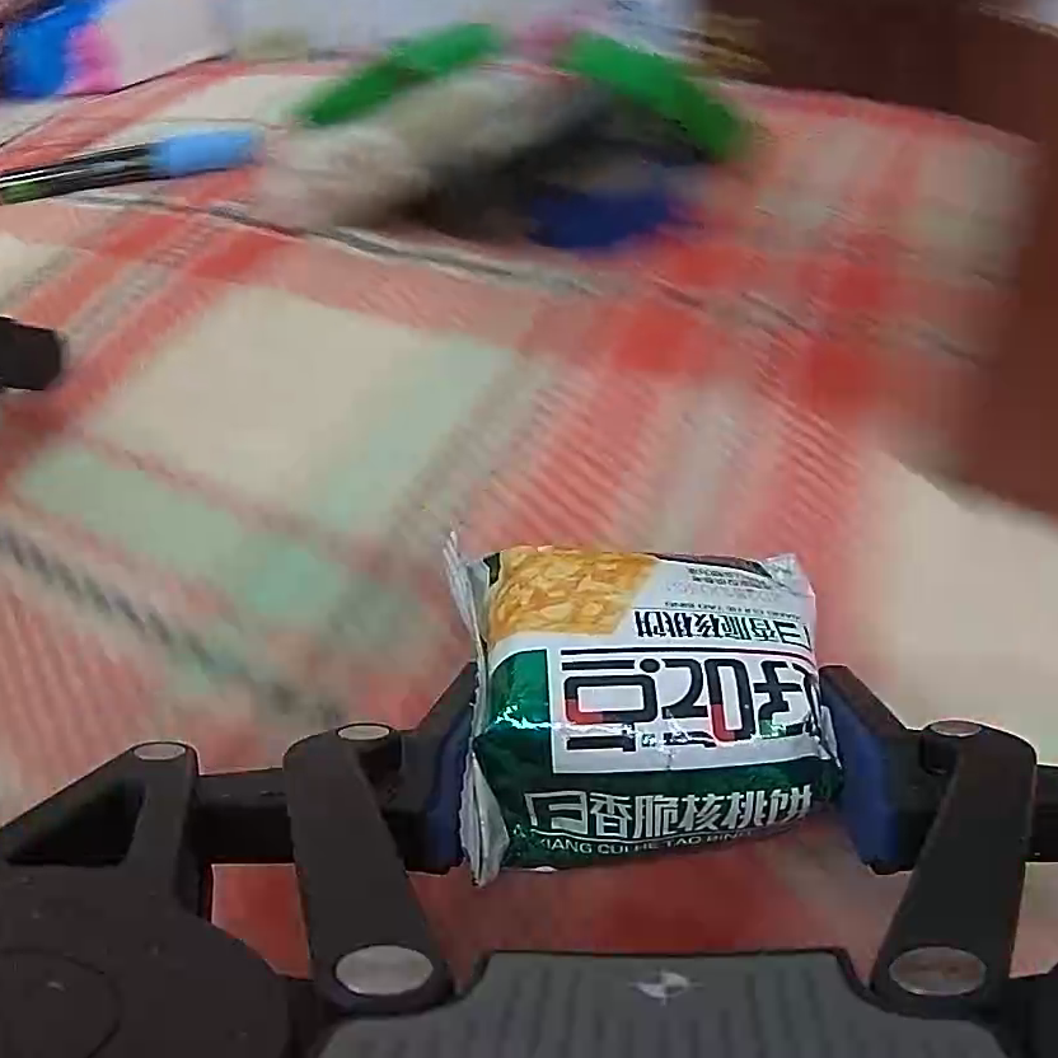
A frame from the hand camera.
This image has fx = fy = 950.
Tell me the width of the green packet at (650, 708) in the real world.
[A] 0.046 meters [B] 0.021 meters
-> A
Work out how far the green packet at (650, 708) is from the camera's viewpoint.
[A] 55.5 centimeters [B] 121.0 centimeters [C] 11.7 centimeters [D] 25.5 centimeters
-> C
